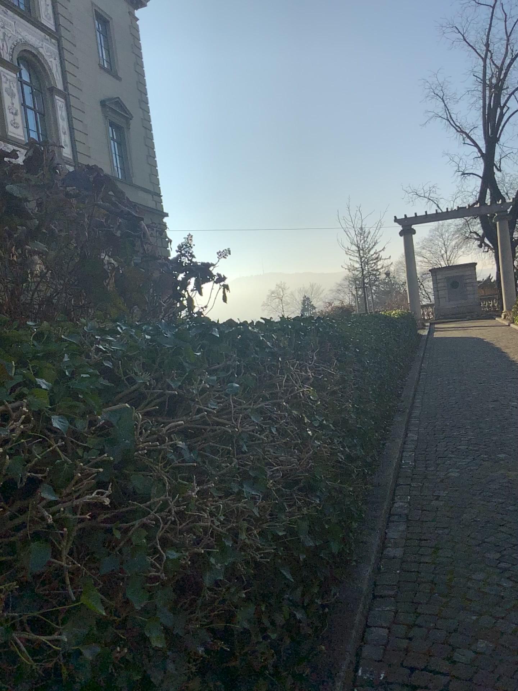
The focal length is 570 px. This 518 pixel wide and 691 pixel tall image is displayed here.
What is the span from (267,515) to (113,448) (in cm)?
90

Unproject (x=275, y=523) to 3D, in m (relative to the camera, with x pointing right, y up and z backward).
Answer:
(0.06, -0.68, -2.11)

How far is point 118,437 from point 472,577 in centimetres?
253

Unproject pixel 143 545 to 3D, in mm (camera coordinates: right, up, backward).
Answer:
(-270, -487, -1349)

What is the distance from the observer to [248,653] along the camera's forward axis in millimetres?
1706

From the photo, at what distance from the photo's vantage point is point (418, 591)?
10.0 ft

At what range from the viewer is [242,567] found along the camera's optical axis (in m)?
1.63

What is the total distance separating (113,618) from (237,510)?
738 millimetres

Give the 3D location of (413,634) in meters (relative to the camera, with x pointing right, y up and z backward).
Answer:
(0.73, -1.39, -2.69)

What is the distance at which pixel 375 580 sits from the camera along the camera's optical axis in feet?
10.6

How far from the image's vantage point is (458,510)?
4.08 meters

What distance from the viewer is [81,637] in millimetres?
1050

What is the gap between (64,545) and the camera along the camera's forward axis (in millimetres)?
1102

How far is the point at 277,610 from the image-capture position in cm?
190

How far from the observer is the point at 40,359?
4.49 feet
